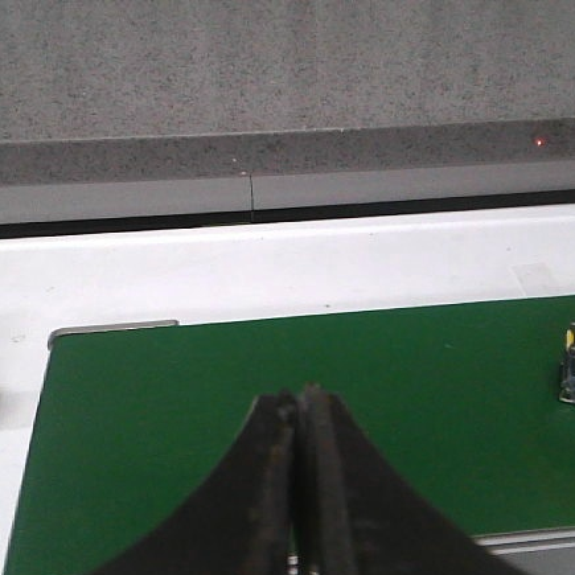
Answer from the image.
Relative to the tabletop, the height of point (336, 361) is 6.8 cm.
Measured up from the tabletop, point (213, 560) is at 30.8 cm.
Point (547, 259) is 0.0 cm above the tabletop.
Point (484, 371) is 6.9 cm above the tabletop.
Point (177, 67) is 9.3 cm above the tabletop.
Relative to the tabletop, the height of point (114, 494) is 6.7 cm.
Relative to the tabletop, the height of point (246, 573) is 30.9 cm.
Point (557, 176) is 2.5 cm above the tabletop.
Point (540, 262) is 0.0 cm above the tabletop.
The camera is 37.4 cm above the tabletop.
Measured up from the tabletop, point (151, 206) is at 1.9 cm.
